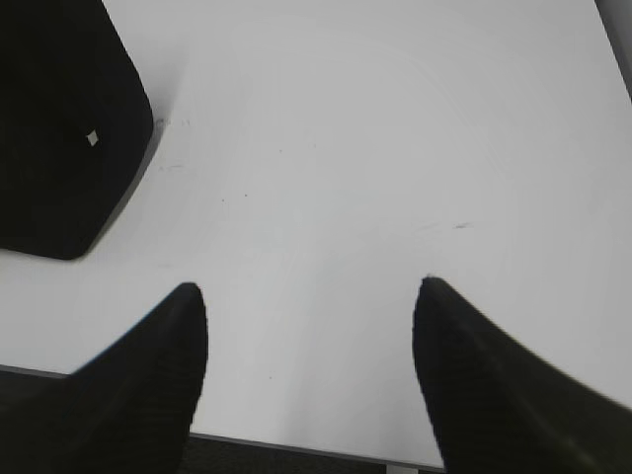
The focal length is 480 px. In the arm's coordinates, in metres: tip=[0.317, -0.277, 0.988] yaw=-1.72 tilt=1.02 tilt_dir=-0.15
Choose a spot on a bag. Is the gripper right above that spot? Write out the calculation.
Bag: pixel (59, 129)
Going straight down, the gripper lands at: (308, 461)
Offset right in the picture ≈ -0.175 m
Offset up in the picture ≈ 0.203 m
Picture right, in the arm's axes = (cos(yaw), sin(yaw)) = (cos(-1.72), sin(-1.72)) = (-0.149, -0.989)
Picture up, in the arm's axes = (-sin(yaw), cos(yaw)) = (0.989, -0.149)
Move = offset right × picture right + offset up × picture up = -0.175 × (-0.149, -0.989) + 0.203 × (0.989, -0.149) = (0.227, 0.143) m
Target = tip + move = (0.317, -0.277) + (0.227, 0.143) = (0.544, -0.134) m
Length of the move = √(0.227² + 0.143²) = 0.268 m
Lined up (within 0.02 m)? 0.268 ≥ 0.02, so no
